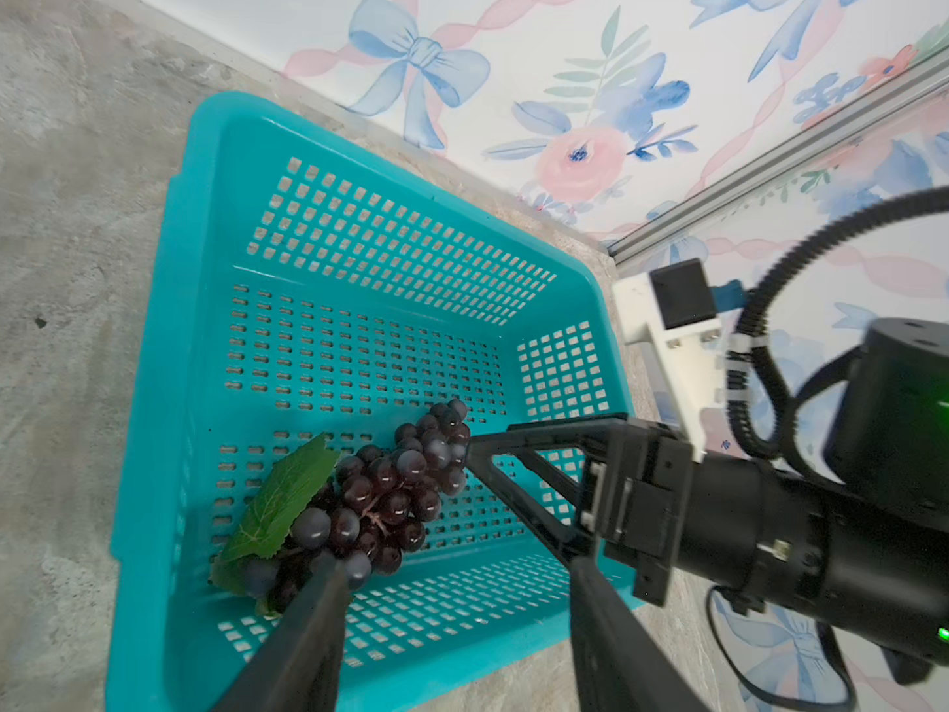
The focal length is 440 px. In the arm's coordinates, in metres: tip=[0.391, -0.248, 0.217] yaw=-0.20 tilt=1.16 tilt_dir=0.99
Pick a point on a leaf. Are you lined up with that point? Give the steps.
Leaf: at (297, 476)
Going straight down, the gripper lands at: (206, 598)
Error right in the image ≈ 0.021 m
Error up in the image ≈ 0.053 m
Image right, in the arm's axes = (cos(yaw), sin(yaw)) = (cos(-0.20), sin(-0.20)) = (0.980, -0.199)
Image up, in the arm's axes = (-sin(yaw), cos(yaw)) = (0.199, 0.980)
Move = error right × image right + error up × image up = 0.021 × (0.980, -0.199) + 0.053 × (0.199, 0.980) = (0.031, 0.048) m
Target = tip + move = (0.391, -0.248) + (0.031, 0.048) = (0.422, -0.200) m
Distance to move = √(0.031² + 0.048²) = 0.057 m
Lined up (within 0.02 m)? 0.057 ≥ 0.02, so no
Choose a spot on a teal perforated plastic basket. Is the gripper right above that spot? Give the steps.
Teal perforated plastic basket: at (349, 298)
Going straight down, the gripper lands at: (206, 598)
Error right in the image ≈ 0.049 m
Error up in the image ≈ 0.191 m
Image right, in the arm's axes = (cos(yaw), sin(yaw)) = (cos(-0.20), sin(-0.20)) = (0.980, -0.199)
Image up, in the arm's axes = (-sin(yaw), cos(yaw)) = (0.199, 0.980)
Move = error right × image right + error up × image up = 0.049 × (0.980, -0.199) + 0.191 × (0.199, 0.980) = (0.086, 0.177) m
Target = tip + move = (0.391, -0.248) + (0.086, 0.177) = (0.477, -0.071) m
Distance to move = √(0.086² + 0.177²) = 0.197 m
Lined up (within 0.02 m)? 0.197 ≥ 0.02, so no
